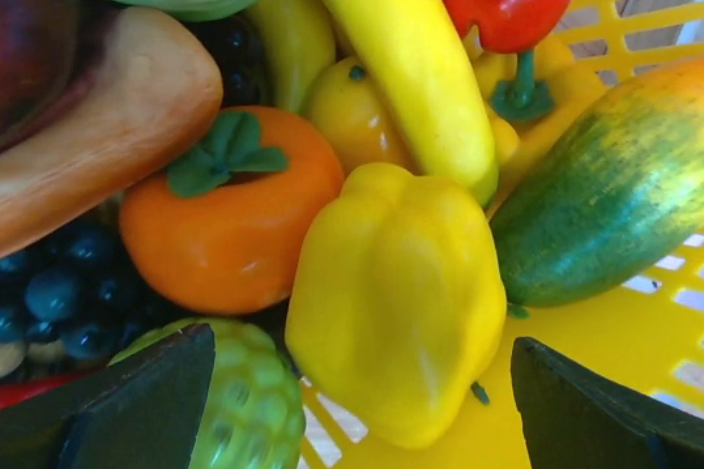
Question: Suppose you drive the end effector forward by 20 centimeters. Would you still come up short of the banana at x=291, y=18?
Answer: nope

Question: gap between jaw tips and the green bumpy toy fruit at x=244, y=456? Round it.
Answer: 5 centimeters

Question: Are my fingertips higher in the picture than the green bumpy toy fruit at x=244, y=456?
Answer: yep

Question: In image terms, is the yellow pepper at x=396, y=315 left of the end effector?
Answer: nope

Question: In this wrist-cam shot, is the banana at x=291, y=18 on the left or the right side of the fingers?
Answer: left

